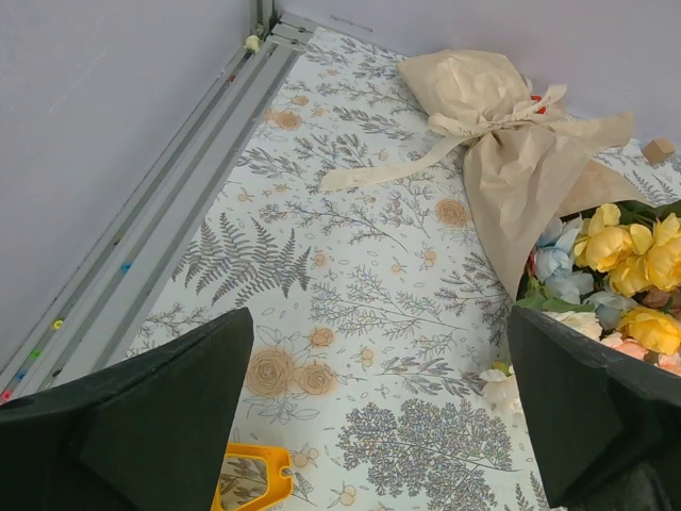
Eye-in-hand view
Q1. Compute the depth of point (268, 138) in camera coordinates. [cm] Roughly is fine. Answer in a sentence.
A1. I'd say 54 centimetres.

Q2. Compute the depth of point (661, 352) in camera coordinates. [cm] Roughly is fine. Answer in a sentence.
A2. I'd say 38 centimetres.

Q3. Compute the depth of point (491, 162) in camera coordinates. [cm] Roughly is fine. Answer in a sentence.
A3. I'd say 49 centimetres.

Q4. Compute the depth of point (252, 81) in camera coordinates. [cm] Roughly is fine. Answer in a sentence.
A4. I'd say 60 centimetres.

